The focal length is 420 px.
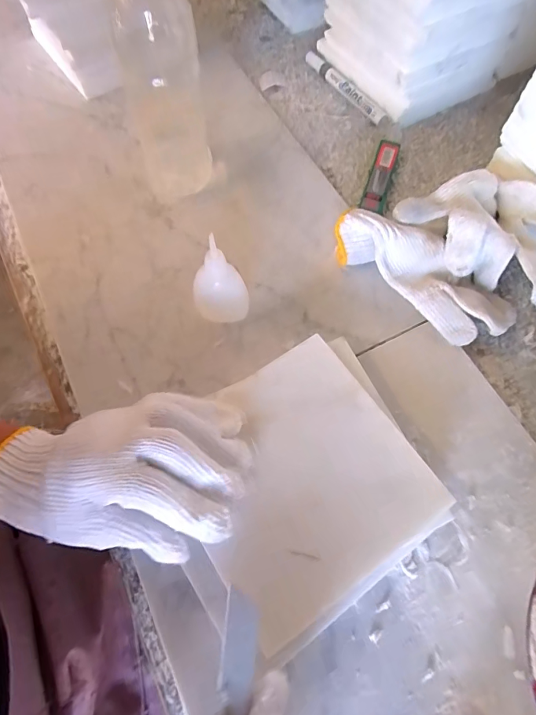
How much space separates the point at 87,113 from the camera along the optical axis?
1.548 feet

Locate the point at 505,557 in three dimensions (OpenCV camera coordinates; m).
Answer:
(0.165, 0.139, 0.290)

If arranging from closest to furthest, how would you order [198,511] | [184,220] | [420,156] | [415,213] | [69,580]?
[198,511]
[69,580]
[415,213]
[184,220]
[420,156]

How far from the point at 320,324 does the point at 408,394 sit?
0.309 feet

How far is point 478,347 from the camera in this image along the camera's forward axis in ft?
1.207

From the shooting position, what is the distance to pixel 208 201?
41.7 cm

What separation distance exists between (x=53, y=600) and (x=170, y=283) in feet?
0.870

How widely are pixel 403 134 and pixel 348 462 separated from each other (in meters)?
0.387

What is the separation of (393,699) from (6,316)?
4.653 ft

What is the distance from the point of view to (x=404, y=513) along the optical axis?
0.272m

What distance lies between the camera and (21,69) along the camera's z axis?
0.517 meters

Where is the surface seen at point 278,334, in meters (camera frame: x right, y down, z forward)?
(0.009, -0.020, 0.358)

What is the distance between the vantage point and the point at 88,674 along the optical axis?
30.9 cm

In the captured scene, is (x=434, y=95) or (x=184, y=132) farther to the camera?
(x=434, y=95)

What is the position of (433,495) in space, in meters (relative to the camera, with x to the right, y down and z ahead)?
(0.110, 0.091, 0.276)

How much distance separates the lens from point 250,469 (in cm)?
27.8

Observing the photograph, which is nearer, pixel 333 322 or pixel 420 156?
pixel 333 322

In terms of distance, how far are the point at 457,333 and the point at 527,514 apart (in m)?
0.145

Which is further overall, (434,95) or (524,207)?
(434,95)

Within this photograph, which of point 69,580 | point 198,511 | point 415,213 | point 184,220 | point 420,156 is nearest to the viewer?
point 198,511

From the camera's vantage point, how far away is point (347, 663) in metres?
0.264

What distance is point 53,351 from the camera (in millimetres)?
366

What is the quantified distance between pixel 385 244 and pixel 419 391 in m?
0.124
